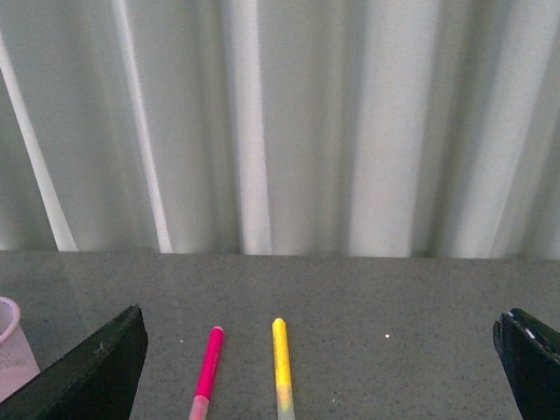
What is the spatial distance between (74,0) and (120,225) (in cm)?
32.8

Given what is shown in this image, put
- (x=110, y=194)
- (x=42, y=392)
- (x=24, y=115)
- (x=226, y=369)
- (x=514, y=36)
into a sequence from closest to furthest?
1. (x=42, y=392)
2. (x=226, y=369)
3. (x=514, y=36)
4. (x=24, y=115)
5. (x=110, y=194)

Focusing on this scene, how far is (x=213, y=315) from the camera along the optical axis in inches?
20.97

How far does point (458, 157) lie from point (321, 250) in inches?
9.72

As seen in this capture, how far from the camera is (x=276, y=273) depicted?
0.613 metres

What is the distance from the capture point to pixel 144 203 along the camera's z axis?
672mm

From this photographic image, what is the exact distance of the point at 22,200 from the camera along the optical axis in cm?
68.2

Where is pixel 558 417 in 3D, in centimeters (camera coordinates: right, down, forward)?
(5.2, 3.9, 7.8)

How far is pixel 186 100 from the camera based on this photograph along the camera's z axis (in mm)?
574

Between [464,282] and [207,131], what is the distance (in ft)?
1.360

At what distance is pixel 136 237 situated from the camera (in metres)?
0.717

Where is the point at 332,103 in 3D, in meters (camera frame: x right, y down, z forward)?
(0.069, -0.140, 0.573)

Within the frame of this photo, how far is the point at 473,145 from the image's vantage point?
0.572 m

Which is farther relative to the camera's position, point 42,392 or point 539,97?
point 539,97

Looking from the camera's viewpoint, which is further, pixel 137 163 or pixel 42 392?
pixel 137 163

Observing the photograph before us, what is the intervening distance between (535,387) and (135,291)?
559 mm

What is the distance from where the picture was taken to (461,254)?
647mm

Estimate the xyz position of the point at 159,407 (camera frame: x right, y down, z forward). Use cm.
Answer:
(-11.7, 19.3, 41.0)

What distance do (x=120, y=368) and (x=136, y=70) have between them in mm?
501

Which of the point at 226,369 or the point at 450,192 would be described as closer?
the point at 226,369

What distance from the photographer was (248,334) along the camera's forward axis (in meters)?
0.499

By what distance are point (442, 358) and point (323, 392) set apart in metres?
0.139

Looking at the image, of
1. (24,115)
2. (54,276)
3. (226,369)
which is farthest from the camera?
(54,276)
